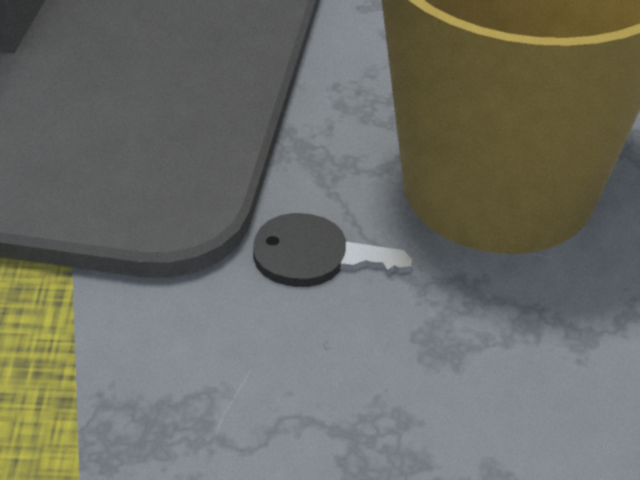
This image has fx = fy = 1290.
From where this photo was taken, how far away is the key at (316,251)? 36.8 centimetres
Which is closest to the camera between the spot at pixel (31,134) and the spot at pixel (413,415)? the spot at pixel (413,415)
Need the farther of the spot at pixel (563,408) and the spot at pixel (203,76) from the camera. the spot at pixel (203,76)
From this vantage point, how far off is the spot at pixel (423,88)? 33.8 centimetres
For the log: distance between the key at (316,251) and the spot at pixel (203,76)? 8.1 centimetres
